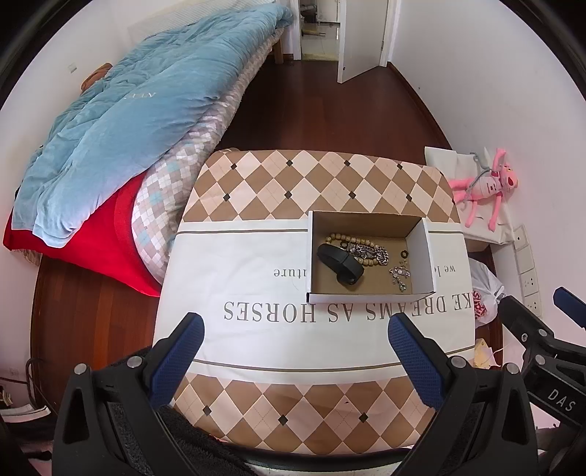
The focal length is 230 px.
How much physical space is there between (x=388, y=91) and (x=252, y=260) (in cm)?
181.3

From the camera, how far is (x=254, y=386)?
287 mm

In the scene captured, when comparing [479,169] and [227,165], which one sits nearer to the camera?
[227,165]

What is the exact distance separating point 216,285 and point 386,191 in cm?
36.2

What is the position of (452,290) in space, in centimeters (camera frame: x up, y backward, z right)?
(-7.5, -32.7, 28.4)

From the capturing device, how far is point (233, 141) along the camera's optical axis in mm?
1135

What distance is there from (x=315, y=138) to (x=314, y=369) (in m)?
1.13

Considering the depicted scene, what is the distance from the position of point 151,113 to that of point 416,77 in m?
1.78

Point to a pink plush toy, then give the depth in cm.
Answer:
(483,187), 62.0 cm

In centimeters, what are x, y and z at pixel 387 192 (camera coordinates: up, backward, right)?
(11.3, -41.1, 18.4)

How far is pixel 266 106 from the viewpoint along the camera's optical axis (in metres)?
1.27

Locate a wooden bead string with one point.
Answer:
[361,244]

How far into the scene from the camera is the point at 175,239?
1.279ft

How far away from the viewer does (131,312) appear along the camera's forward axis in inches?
30.76

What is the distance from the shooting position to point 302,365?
29.9cm

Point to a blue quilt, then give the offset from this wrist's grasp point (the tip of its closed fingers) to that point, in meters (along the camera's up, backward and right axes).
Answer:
(139, 110), offset (0.349, -0.214, -0.351)

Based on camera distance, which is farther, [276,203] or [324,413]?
[276,203]

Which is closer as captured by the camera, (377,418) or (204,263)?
(377,418)

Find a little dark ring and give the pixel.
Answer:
[404, 253]

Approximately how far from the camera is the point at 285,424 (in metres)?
0.26

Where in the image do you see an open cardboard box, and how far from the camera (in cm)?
(427,256), 28.9 cm

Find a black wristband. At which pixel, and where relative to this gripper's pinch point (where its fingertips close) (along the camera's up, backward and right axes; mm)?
(339, 264), offset (14, -181, 63)

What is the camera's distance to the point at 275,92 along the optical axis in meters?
1.35
